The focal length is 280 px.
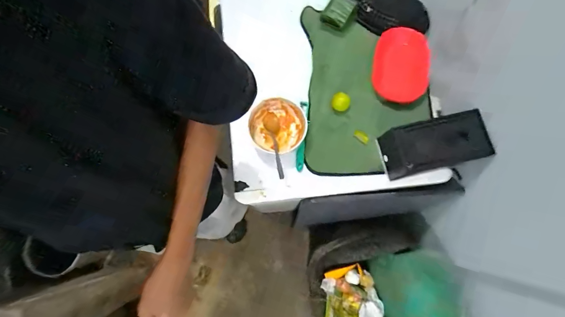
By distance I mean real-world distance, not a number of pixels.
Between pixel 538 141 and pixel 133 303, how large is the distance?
1.506 metres

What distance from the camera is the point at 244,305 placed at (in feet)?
4.454

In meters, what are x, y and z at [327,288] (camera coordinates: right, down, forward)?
(0.143, 0.412, 0.884)

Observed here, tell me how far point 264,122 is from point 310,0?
33.3 cm

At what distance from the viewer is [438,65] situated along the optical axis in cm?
77.4

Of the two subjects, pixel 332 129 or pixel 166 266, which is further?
pixel 332 129

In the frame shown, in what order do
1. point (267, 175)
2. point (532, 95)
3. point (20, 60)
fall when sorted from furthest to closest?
point (532, 95), point (267, 175), point (20, 60)

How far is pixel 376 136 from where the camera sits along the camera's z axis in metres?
0.663

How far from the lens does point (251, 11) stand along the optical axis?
0.721m

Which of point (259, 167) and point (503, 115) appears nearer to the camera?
point (259, 167)

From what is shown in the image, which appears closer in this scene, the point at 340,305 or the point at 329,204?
the point at 340,305

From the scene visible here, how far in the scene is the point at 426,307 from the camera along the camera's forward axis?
690 mm

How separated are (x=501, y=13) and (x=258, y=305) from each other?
4.581ft

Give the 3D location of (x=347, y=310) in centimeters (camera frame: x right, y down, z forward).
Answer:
(20.1, 47.3, 86.9)

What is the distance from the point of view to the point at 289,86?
784mm

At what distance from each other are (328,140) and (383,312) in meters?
0.535

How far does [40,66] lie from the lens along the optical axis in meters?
0.396

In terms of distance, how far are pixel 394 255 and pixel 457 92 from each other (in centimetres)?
51.2

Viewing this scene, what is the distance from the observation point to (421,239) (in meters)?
0.838

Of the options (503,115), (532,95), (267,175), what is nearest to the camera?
(267,175)

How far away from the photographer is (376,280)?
774 mm

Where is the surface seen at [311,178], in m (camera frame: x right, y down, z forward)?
(0.068, 0.047, 0.660)

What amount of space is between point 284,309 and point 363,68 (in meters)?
1.140
